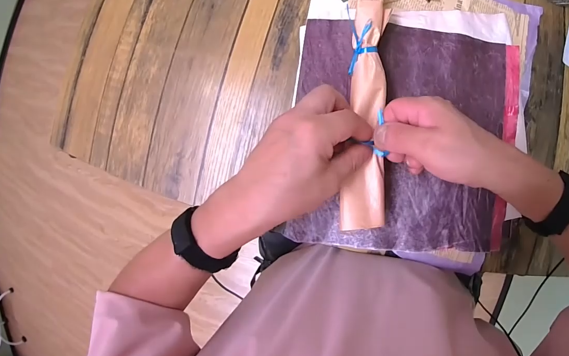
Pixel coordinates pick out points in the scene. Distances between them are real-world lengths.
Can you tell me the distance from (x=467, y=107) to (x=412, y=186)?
0.386 feet

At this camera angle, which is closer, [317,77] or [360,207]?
[360,207]

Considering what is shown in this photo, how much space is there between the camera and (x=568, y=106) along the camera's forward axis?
0.306m

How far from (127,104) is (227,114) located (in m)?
0.163

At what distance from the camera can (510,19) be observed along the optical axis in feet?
1.006

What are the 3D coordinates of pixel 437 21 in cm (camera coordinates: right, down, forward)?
(18.3, -18.8, 32.6)

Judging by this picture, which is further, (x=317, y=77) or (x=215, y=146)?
(x=215, y=146)

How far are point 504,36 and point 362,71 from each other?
20.5cm

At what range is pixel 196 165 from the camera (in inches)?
16.01

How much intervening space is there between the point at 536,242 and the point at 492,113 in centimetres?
19.2

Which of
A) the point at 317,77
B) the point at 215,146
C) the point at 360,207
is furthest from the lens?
the point at 215,146

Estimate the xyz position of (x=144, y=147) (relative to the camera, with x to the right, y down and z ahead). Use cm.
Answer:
(-19.7, -3.5, 41.9)

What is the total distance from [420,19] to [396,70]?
0.076 meters

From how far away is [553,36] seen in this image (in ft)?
0.988

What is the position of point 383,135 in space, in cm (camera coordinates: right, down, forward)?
(8.8, -3.8, 27.8)

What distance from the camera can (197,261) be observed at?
0.274m

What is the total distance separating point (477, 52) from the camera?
32.0cm

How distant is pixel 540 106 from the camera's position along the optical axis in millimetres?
316

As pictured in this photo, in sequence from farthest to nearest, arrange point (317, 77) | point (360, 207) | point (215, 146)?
point (215, 146) → point (317, 77) → point (360, 207)

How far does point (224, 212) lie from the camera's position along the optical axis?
25.9 centimetres

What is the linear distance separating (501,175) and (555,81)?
0.246 m

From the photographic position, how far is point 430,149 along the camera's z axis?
0.237m
